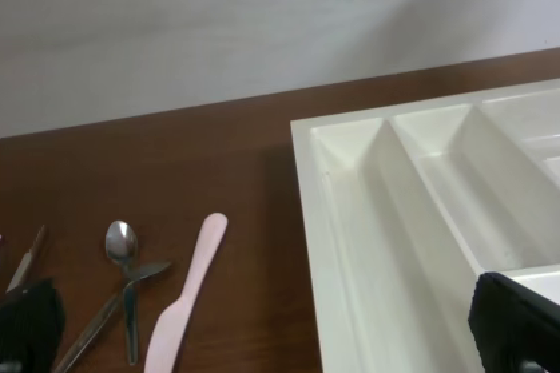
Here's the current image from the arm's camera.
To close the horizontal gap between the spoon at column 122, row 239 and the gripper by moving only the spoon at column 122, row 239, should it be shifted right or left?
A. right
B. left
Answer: A.
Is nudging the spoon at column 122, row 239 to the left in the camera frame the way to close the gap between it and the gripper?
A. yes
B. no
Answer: B.
